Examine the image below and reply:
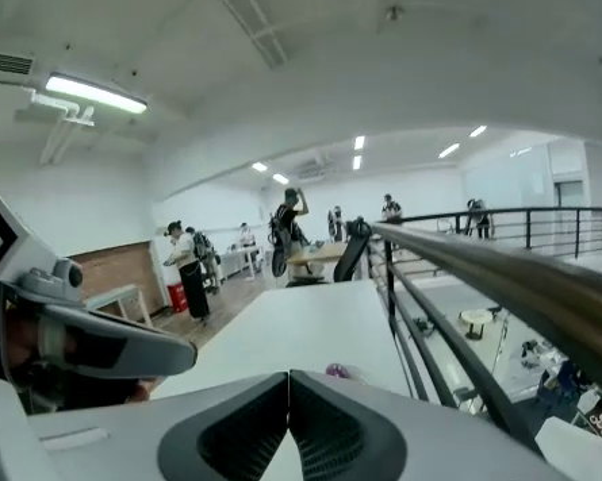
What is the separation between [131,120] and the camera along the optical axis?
4.996ft

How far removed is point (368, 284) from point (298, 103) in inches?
64.08

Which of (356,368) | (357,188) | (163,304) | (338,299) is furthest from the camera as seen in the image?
(357,188)

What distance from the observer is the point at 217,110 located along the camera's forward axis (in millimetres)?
1749

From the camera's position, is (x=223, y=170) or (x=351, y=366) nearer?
(x=351, y=366)

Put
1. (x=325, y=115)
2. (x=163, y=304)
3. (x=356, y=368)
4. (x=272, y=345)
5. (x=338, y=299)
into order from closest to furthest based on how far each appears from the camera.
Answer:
(x=356, y=368), (x=272, y=345), (x=338, y=299), (x=325, y=115), (x=163, y=304)

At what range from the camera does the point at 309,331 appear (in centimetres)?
40.9

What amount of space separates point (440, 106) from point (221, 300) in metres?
2.966

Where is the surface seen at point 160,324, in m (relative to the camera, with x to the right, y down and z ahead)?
(-1.495, 0.851, 1.772)

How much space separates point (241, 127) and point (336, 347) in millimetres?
1950

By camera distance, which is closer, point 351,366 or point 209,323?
point 351,366

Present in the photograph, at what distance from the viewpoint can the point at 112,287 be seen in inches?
61.47

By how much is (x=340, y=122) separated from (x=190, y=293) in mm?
2080

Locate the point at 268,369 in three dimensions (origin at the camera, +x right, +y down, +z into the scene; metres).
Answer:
(-0.054, 0.214, 0.296)

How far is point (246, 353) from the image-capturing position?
1.186ft

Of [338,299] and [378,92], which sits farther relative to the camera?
[378,92]

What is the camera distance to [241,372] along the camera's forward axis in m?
0.300

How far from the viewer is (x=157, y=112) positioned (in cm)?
160.9

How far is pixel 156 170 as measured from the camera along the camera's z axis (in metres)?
2.027

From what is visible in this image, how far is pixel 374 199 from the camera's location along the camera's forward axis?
163.49 inches

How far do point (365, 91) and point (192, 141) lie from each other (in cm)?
164.1

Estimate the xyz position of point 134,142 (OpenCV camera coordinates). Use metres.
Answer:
(-1.764, -1.128, 1.782)

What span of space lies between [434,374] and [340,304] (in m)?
0.285
